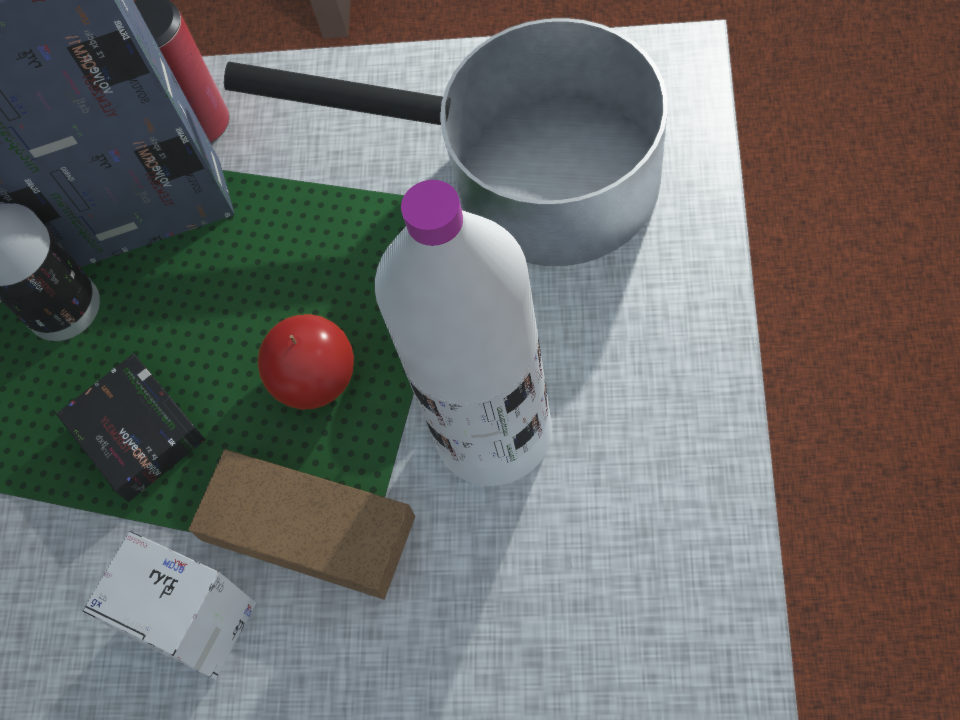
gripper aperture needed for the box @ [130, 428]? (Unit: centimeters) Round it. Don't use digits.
seven centimetres
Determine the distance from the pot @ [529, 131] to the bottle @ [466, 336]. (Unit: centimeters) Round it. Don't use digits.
thirty-nine centimetres
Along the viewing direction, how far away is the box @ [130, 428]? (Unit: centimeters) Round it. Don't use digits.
eighty-eight centimetres
